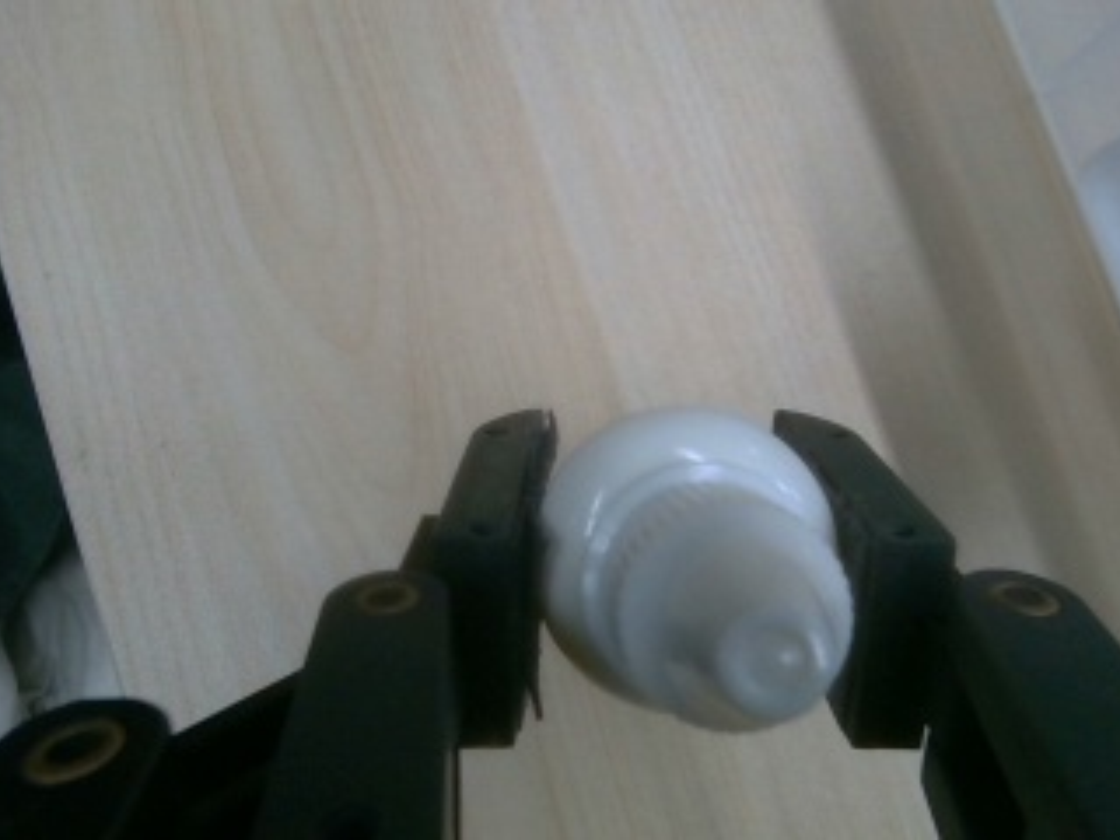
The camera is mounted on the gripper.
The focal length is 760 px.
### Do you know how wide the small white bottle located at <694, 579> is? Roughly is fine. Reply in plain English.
The real-world width of the small white bottle located at <694, 579> is close to 3cm.

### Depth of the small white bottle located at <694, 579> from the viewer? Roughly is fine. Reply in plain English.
In camera coordinates, the small white bottle located at <694, 579> has a depth of 7cm.

